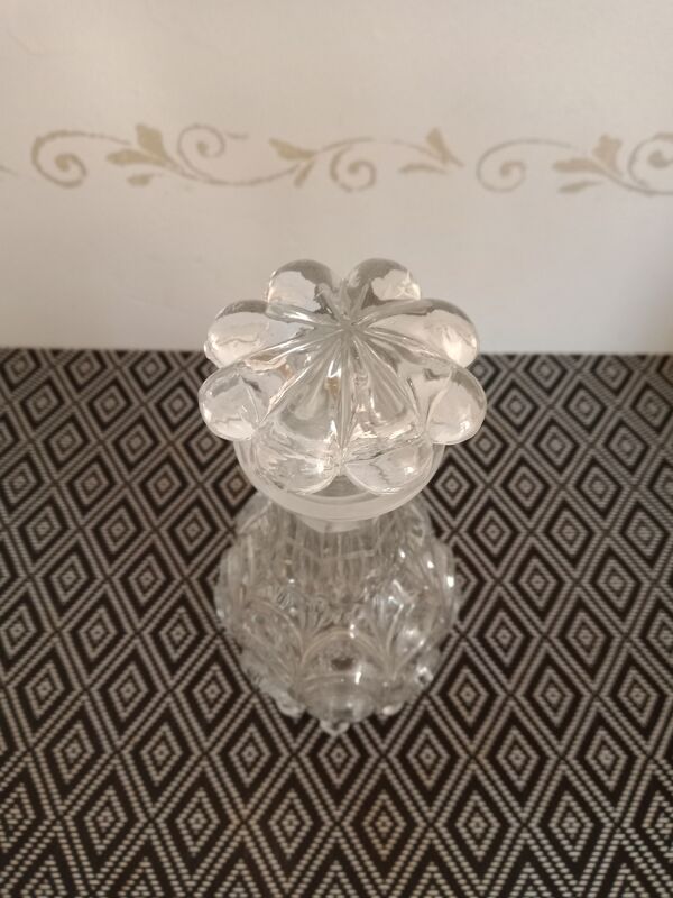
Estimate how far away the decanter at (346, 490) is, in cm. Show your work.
Edge pixels: (322, 264), (337, 733)
Physical size ≈ 17.6 cm
Size in pixels = √((337 − 322)² + (733 − 264)²) = 469 px
Focal length ≈ 700 px
Distance = focal length × physical size ÷ size in pixels = 700 × 17.6 ÷ 469 = 26.3 cm
